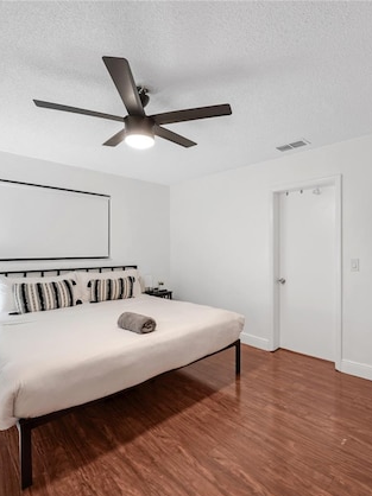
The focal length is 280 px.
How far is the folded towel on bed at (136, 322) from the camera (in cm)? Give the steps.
Edge pixels: (118, 318), (155, 328)
Physical span ~ 33.5 cm
Apparent span = sqrt((155 - 118)**2 + (328 - 318)**2) = 38 px
Distance = focal length * physical span / apparent span = 280 * 33.5 / 38 = 246.8 cm
